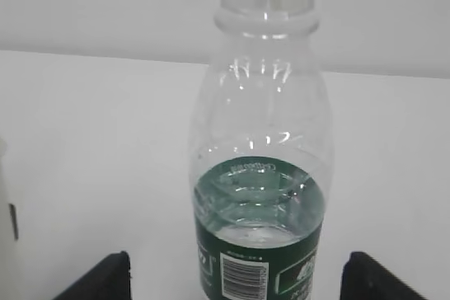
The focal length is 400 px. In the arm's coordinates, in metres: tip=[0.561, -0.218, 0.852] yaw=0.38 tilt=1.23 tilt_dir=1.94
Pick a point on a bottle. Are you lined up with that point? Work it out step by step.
Bottle: at (257, 231)
Spot straight below the gripper: below the picture
Error right in the picture ≈ 0.011 m
Error up in the picture ≈ 0.033 m
Picture right, in the arm's axes = (cos(yaw), sin(yaw)) = (cos(0.38), sin(0.38)) = (0.929, 0.371)
Picture up, in the arm's axes = (-sin(yaw), cos(yaw)) = (-0.371, 0.929)
Move = error right · picture right + error up · picture up = 0.011 · (0.929, 0.371) + 0.033 · (-0.371, 0.929) = (-0.002, 0.035) m
Goal = tip + move = (0.561, -0.218) + (-0.002, 0.035) = (0.559, -0.183) m
Distance to move = √((-0.002)² + 0.035²) = 0.035 m
Lined up (within 0.02 m)? 0.035 ≥ 0.02, so no
